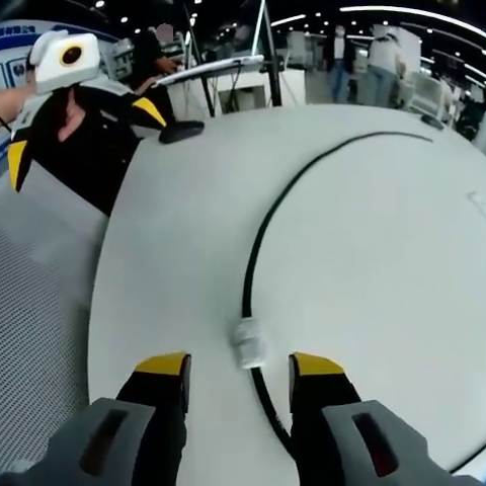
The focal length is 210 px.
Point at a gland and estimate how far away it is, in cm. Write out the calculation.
Location: (249, 343)
Edges: (235, 346), (262, 340)
Size in the image = sqrt((262 - 235)**2 + (346 - 340)**2) = 28 px
Actual size ~ 1.7 cm
Depth = focal length * actual size / size in the image = 210 * 1.7 / 28 = 12.8 cm
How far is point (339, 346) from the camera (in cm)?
12.4
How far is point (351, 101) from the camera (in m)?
2.671
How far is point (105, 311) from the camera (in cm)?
17.1
